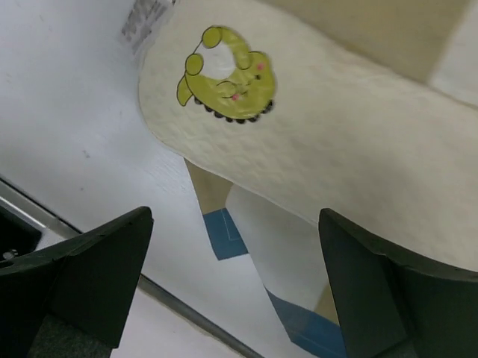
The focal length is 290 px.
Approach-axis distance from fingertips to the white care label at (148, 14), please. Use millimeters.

206

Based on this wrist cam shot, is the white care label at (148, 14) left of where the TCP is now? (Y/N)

Y

